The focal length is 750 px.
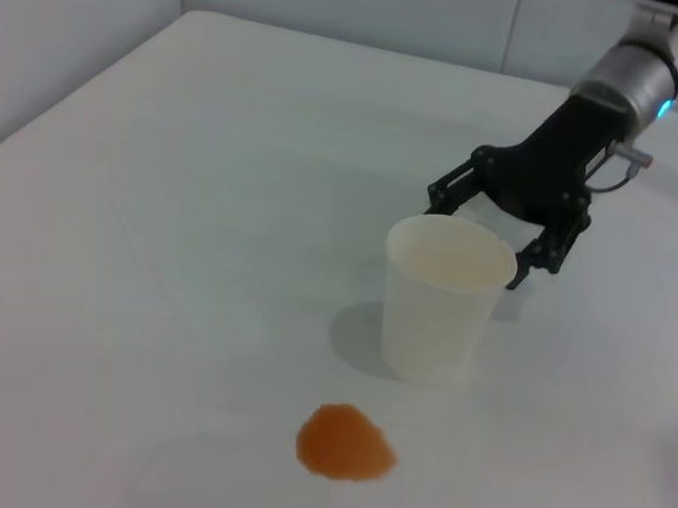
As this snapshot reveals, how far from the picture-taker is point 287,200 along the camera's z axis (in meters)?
0.583

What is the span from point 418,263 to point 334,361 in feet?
0.252

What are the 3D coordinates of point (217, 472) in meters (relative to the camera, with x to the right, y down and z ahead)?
(-0.060, 0.108, 0.367)

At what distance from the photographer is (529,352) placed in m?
0.484

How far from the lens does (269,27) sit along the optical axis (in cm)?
87.8

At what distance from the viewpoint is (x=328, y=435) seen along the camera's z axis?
0.398 m

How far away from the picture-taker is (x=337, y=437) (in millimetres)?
398

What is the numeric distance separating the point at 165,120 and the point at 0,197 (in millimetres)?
177

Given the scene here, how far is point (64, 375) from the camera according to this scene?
401 millimetres

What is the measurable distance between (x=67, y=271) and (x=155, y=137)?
193 mm

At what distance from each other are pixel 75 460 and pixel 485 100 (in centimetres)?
59.0

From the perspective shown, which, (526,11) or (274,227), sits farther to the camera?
(526,11)

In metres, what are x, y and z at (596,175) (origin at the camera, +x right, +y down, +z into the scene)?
(0.235, -0.072, 0.702)

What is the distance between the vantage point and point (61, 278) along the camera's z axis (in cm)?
46.4

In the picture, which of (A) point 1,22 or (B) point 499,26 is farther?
(B) point 499,26

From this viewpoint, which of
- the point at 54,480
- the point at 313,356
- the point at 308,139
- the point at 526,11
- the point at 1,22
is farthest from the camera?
the point at 526,11

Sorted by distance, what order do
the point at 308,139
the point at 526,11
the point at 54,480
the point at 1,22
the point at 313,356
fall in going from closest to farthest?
the point at 54,480 < the point at 313,356 < the point at 1,22 < the point at 308,139 < the point at 526,11

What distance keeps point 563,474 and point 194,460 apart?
0.195 meters

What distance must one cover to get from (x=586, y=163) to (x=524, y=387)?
0.140 meters

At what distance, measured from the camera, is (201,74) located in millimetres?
744

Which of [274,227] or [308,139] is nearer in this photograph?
[274,227]

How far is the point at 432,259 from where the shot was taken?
0.445 m

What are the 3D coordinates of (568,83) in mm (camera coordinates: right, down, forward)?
(258, -192, 863)
